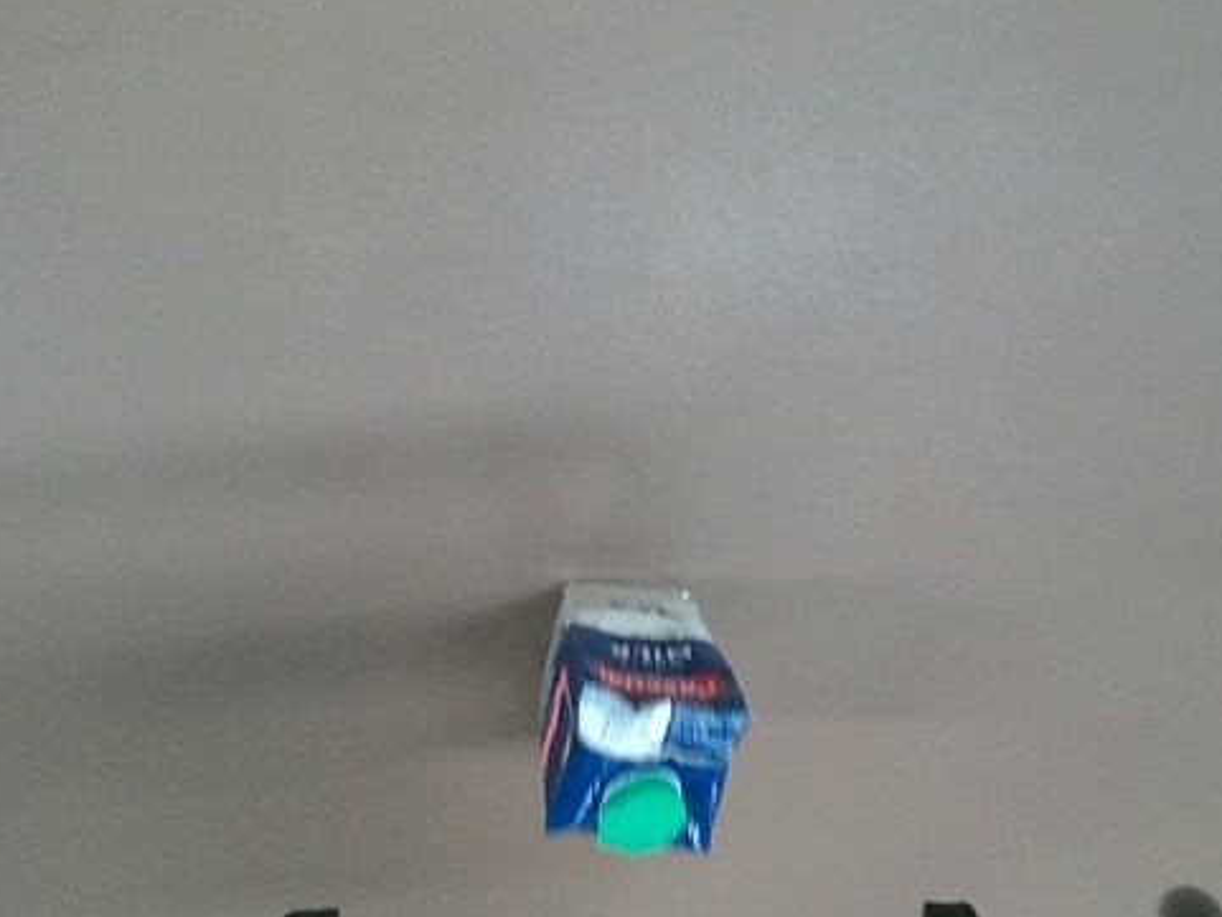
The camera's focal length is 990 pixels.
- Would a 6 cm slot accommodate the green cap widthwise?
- yes
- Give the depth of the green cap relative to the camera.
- Estimated at 37.0 cm.
